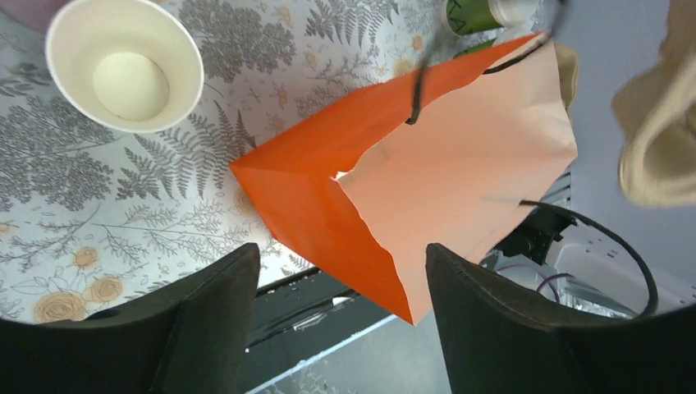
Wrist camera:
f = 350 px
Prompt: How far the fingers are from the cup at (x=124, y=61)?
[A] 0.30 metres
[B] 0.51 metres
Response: A

